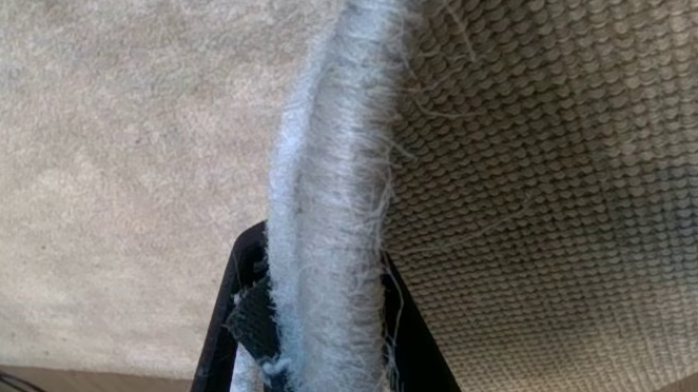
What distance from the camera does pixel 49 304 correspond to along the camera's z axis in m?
0.666

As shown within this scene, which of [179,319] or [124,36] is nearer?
[124,36]

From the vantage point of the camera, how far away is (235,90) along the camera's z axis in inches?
14.30

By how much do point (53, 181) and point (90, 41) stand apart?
0.520ft

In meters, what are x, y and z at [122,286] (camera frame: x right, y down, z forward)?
(-0.199, 0.078, 0.580)

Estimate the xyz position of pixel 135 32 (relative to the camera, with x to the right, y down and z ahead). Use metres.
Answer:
(-0.110, -0.084, 0.352)

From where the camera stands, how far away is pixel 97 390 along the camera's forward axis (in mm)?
863

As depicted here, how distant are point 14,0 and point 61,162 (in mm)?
132

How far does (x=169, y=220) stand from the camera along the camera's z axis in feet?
1.562

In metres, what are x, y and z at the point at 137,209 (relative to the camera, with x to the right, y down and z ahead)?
(-0.151, 0.009, 0.477)

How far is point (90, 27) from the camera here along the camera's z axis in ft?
1.176

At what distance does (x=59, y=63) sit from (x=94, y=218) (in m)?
0.154

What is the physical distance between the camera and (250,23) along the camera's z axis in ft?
1.075

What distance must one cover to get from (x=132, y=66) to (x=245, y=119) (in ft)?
0.221

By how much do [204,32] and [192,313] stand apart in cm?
30.5

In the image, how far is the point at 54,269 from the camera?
599 millimetres

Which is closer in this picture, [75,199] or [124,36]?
[124,36]

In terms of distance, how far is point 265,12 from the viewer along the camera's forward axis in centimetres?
32.2

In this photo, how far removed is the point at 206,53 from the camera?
1.148 ft
